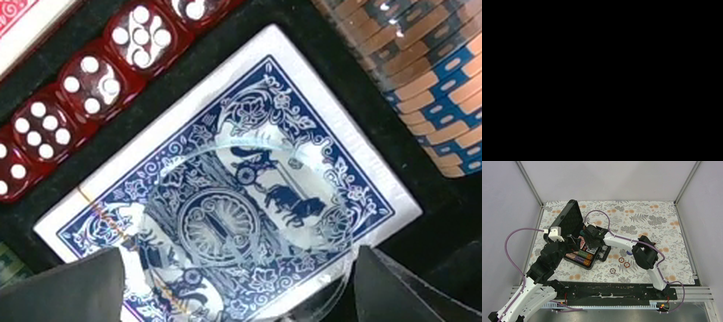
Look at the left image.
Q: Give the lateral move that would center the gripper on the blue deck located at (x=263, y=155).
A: 0.7 centimeters to the right.
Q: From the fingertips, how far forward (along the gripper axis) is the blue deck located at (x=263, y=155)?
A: 2.3 centimeters.
